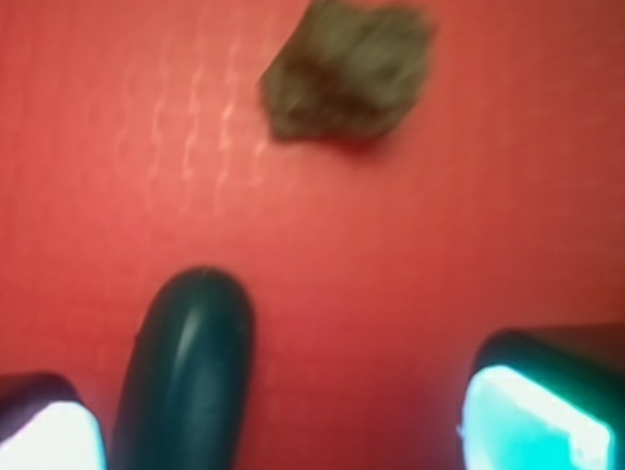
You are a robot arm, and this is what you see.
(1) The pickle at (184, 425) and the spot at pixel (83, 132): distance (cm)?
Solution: Roughly 7.4 cm
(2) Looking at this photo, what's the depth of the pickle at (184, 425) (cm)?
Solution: Roughly 9.6 cm
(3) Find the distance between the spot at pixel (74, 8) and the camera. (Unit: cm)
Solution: Roughly 12.1 cm
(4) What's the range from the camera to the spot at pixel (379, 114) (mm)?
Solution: Roughly 102 mm
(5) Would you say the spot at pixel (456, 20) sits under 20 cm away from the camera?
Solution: Yes
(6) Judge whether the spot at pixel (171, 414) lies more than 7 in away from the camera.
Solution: No
